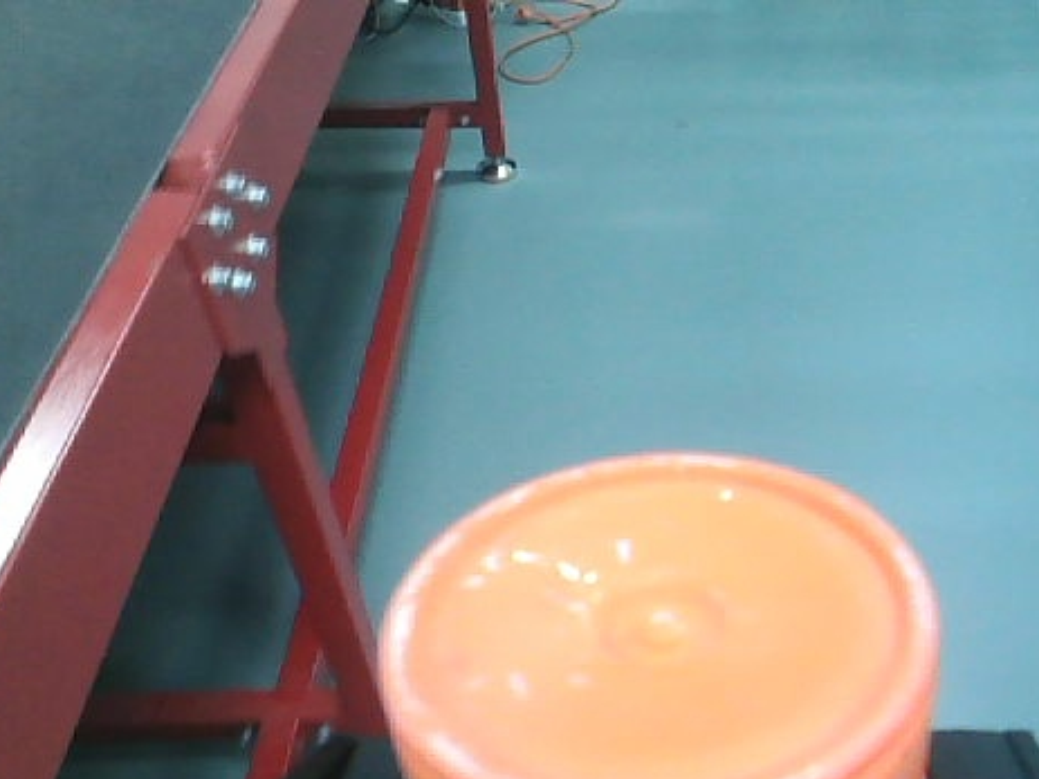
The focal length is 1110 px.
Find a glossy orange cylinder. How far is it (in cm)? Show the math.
Position in the image: (663, 676)
Endpoints: (400, 764), (927, 764)
Span in the image = 927 - 400 = 527 px
Physical span: about 4.6 cm
Distance = focal length * physical span / span in the image = 1110 * 4.6 / 527 = 9.7 cm
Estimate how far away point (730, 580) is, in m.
0.11
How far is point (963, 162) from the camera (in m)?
2.21
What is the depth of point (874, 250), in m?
2.01
